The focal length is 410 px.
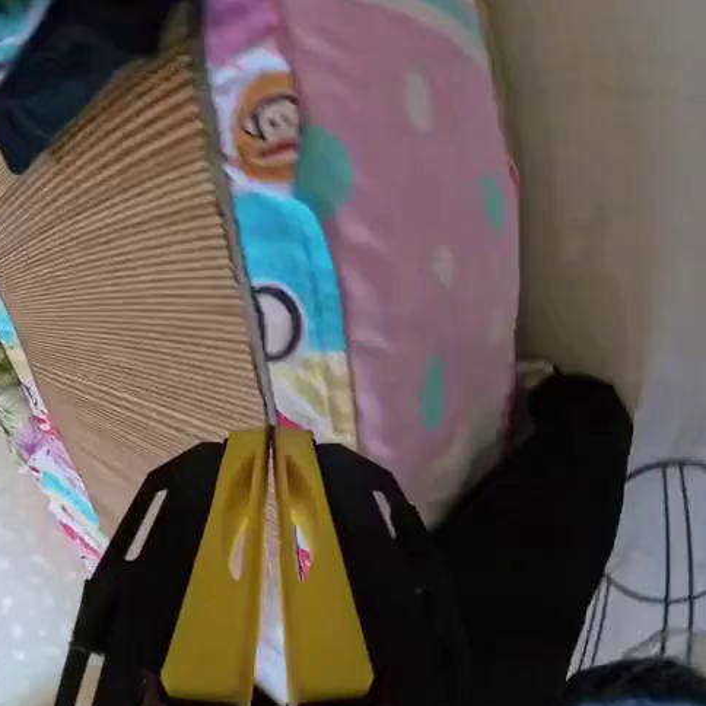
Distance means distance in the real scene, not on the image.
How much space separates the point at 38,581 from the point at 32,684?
0.69m

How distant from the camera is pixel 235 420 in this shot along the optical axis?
1.194ft

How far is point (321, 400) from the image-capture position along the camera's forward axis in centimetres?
28.1

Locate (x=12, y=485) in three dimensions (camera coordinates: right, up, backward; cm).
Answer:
(-143.8, -50.1, -125.6)

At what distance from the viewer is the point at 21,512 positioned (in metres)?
1.28

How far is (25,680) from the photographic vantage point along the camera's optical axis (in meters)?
1.15

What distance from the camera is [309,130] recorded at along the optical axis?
0.21 metres

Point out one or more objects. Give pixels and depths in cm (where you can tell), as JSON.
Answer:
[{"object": "black pants", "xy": [537, 534]}, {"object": "patchwork quilt", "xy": [394, 171], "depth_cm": 25.2}]

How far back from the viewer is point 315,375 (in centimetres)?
27.4

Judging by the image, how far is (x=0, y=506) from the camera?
1.20m

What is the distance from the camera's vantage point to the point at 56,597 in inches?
54.32

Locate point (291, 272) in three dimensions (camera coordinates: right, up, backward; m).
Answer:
(-0.036, 0.050, -0.249)
